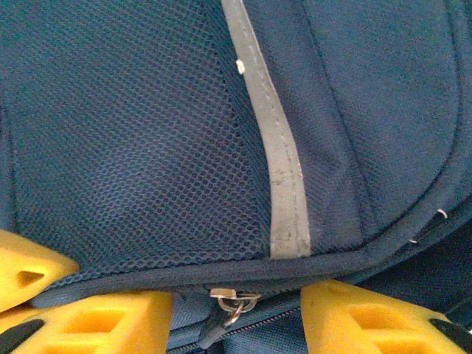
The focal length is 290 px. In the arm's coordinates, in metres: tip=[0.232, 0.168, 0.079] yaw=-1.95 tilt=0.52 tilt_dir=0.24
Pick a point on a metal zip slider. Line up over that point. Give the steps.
Metal zip slider: at (233, 304)
Spot straight below the gripper: (238, 289)
Gap right in the picture ≈ 0.000 m
Gap up in the picture ≈ -0.001 m
Picture right, in the arm's axes = (cos(yaw), sin(yaw)) = (cos(-1.95), sin(-1.95)) = (-0.370, -0.929)
Picture up, in the arm's axes = (-sin(yaw), cos(yaw)) = (0.929, -0.370)
Move = gap right × picture right + gap up × picture up = 0.000 × (-0.370, -0.929) + (-0.001) × (0.929, -0.370) = (-0.001, 0.000) m
Target = tip + move = (0.232, 0.168) + (-0.001, 0.000) = (0.231, 0.168) m
Length of the move = √((-0.001)² + 0.000²) = 0.001 m
Already lined up (within 0.02 m)? 0.001 < 0.02, so yes
